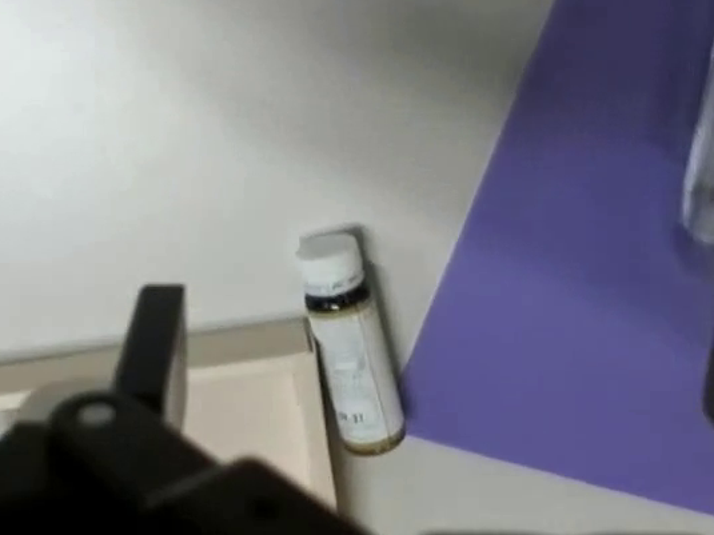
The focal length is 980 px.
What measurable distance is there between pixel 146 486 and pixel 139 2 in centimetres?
23.7

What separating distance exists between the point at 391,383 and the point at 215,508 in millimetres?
263

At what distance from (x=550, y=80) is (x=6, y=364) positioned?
0.707 feet

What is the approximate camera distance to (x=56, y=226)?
1.085 ft

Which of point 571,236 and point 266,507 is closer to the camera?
point 266,507

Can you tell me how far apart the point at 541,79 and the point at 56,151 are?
16.5 cm

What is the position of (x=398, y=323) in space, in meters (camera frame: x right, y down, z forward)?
(0.014, 0.020, 0.362)

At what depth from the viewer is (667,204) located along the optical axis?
0.357 metres

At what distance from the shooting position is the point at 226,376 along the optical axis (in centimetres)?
35.4

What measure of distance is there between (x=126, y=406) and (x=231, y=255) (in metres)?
0.229

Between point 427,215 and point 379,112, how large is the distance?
0.042m

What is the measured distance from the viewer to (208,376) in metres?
0.334

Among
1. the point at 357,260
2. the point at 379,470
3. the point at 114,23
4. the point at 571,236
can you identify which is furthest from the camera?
the point at 379,470

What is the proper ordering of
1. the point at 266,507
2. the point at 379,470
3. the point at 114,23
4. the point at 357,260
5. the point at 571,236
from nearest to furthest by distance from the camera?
the point at 266,507 → the point at 114,23 → the point at 357,260 → the point at 571,236 → the point at 379,470

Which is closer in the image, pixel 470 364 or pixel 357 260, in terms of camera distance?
pixel 357 260

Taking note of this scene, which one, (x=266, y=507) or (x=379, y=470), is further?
(x=379, y=470)

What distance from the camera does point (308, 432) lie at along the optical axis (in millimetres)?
350

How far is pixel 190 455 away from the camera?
10.7 cm

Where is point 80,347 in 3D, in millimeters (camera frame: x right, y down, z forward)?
(-100, 29, 349)

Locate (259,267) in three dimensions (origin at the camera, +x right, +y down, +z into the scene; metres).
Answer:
(-0.035, 0.000, 0.347)

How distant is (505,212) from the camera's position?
0.351 meters

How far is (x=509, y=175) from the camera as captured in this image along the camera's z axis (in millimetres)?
346

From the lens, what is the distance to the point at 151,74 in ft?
1.036
